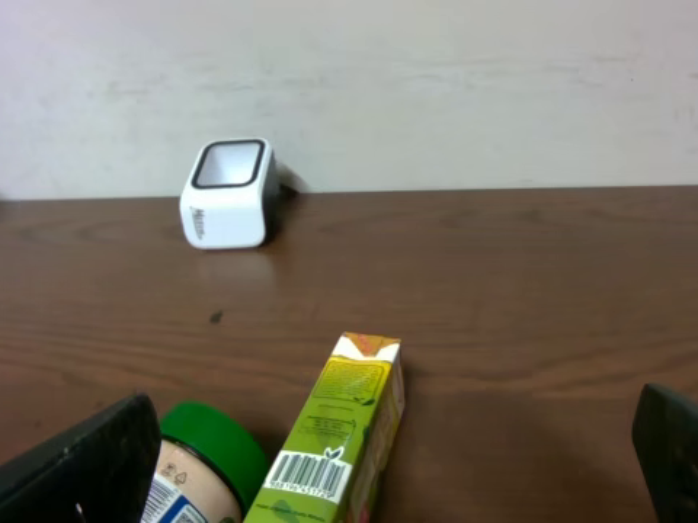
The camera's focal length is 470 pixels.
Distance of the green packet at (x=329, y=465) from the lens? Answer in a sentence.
In camera coordinates, the green packet has a depth of 20.7 cm.

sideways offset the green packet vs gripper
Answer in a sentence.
Laterally, the green packet lies away from the gripper tips by 2.6 cm to the left.

